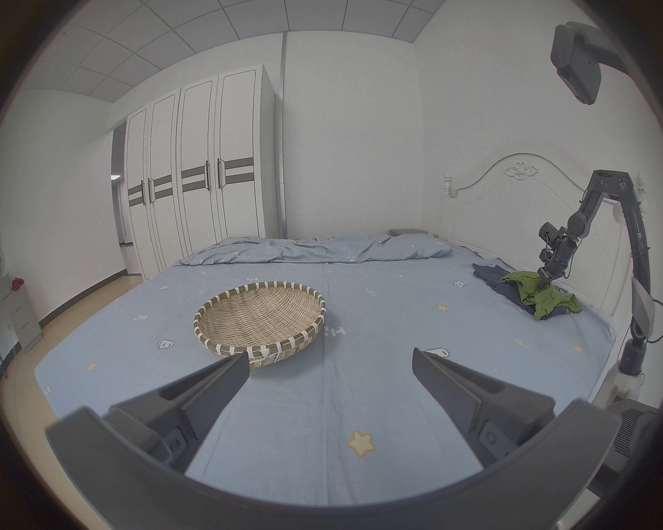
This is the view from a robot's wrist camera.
depth gap the spot at (244, 156) vs the spot at (336, 425): 960mm
range the spot at (433, 232) to the spot at (288, 194): 1561mm
the spot at (336, 425) distance from the spot at (229, 188): 1543mm
